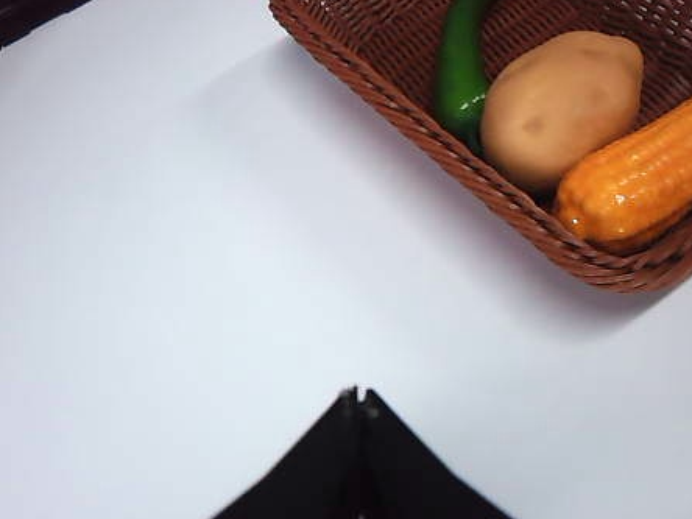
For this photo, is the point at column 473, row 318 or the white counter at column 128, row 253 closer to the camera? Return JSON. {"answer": "point at column 473, row 318"}
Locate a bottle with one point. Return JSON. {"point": null}
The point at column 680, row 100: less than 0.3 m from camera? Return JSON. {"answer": false}
